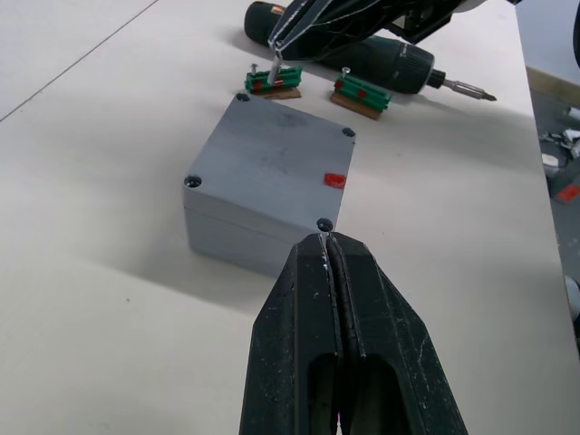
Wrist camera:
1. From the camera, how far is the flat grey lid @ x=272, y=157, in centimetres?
17.2 cm.
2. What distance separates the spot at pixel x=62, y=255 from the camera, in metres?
0.183 m.
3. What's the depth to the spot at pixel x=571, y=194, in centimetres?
117.7 cm.
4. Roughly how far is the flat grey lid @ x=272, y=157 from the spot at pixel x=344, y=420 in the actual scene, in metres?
0.128 m.
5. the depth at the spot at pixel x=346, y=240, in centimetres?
8.4 cm.
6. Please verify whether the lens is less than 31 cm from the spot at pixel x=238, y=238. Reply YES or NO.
YES.
